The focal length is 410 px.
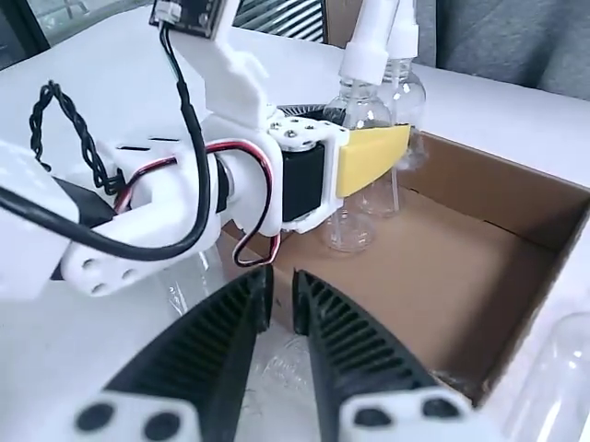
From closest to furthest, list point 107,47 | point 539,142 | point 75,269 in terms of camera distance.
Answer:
point 75,269 < point 539,142 < point 107,47

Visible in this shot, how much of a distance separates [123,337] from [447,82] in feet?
1.387

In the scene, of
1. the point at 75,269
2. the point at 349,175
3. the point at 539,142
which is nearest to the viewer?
the point at 75,269

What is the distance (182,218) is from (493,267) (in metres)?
0.219

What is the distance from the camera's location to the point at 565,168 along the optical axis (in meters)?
0.354

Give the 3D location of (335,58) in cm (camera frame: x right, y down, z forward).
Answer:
(4.1, -21.5, 55.1)

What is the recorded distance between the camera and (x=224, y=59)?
0.483ft

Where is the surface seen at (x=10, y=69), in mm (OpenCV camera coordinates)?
(-426, -221, 602)

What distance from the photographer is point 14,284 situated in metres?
0.117

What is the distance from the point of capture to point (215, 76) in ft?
0.515

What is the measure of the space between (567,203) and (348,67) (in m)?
0.155

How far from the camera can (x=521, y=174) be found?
0.258 m

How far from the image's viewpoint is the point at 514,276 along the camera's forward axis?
0.275m

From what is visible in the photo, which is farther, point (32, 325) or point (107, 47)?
point (107, 47)

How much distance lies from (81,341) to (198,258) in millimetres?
91

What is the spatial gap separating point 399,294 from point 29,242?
21.5 centimetres

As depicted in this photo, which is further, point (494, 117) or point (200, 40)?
point (494, 117)

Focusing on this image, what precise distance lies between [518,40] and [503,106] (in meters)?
0.076

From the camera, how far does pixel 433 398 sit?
0.259 ft

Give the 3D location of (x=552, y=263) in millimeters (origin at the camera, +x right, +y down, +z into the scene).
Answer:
(166, 28, 278)

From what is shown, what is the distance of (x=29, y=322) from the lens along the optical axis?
28.0 centimetres

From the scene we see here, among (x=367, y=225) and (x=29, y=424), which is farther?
(x=367, y=225)

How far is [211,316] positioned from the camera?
110 millimetres
